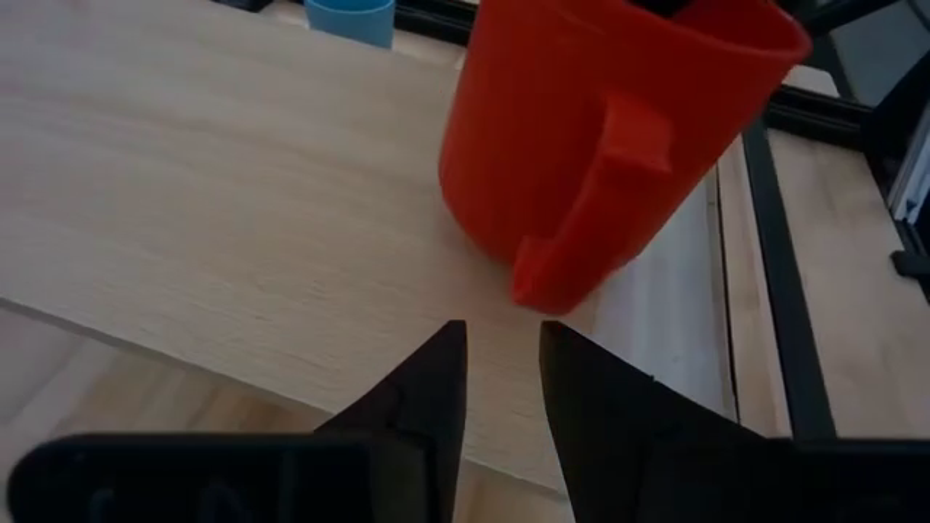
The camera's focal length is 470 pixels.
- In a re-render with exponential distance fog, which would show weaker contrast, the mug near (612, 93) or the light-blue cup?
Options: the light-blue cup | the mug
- the light-blue cup
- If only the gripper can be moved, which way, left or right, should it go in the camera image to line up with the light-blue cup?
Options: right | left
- left
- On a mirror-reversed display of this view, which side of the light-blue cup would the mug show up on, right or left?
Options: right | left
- left
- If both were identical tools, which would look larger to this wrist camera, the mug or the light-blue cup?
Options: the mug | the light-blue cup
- the mug
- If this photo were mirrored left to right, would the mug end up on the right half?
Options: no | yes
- no
